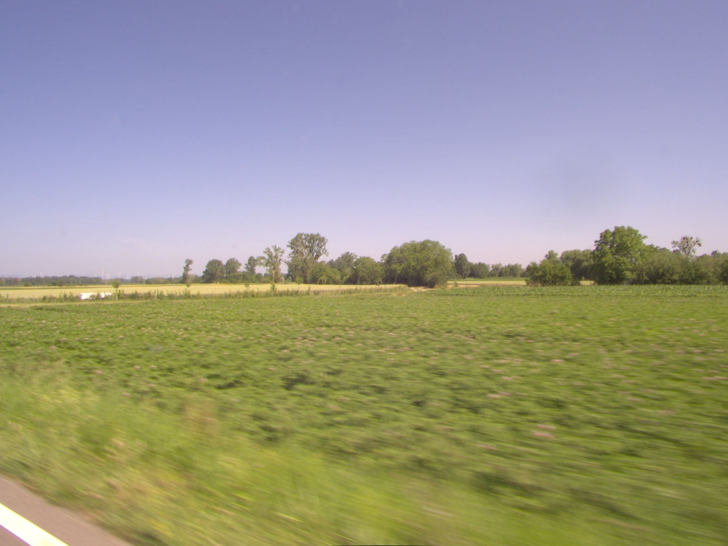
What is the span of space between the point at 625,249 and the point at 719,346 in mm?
71718

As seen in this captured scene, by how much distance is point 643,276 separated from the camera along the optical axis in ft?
242

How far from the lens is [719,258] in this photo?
228 feet

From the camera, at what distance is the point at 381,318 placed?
74.2 ft

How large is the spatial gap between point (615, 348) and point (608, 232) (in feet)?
244

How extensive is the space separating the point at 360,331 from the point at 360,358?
744 cm

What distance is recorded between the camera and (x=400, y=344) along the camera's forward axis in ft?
38.8

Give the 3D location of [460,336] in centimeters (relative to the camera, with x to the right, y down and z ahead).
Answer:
(314, 198, 1433)

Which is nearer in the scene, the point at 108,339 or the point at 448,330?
the point at 108,339

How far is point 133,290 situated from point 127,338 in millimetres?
50146

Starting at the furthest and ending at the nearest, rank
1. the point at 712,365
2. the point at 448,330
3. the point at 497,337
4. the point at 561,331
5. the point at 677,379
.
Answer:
the point at 448,330
the point at 561,331
the point at 497,337
the point at 712,365
the point at 677,379

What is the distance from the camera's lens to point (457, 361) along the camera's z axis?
8.91m

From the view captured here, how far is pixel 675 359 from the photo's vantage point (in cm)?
947

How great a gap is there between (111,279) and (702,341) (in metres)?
63.8

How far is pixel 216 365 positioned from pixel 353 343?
4.45 m

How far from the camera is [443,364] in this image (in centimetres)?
870

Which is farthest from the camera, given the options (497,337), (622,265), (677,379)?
(622,265)

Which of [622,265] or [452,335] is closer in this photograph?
[452,335]

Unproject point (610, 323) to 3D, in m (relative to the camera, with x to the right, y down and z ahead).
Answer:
(10.33, 2.05, 18.31)

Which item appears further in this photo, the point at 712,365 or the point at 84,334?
the point at 84,334

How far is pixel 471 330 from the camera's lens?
1642cm

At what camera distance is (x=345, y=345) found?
12.1 m

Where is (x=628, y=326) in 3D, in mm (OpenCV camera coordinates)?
(10147, 1950, 16742)
